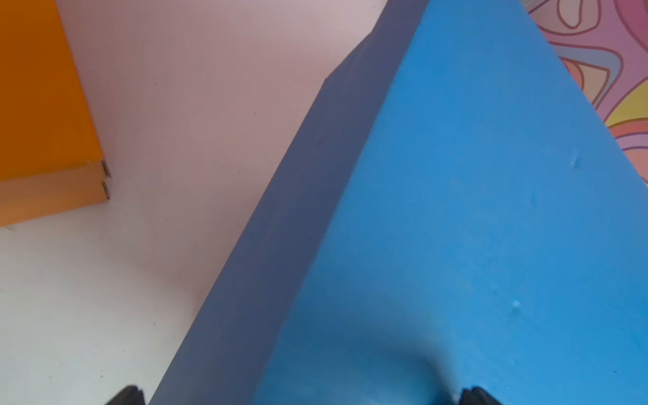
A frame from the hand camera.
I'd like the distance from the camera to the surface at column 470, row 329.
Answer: That's 4.2 inches.
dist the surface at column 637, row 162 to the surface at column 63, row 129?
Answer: Best guess: 32.2 inches.
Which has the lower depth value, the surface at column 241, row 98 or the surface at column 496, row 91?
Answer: The surface at column 496, row 91 is nearer the lens.
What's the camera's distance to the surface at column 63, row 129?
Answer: Roughly 5.8 inches from the viewpoint.
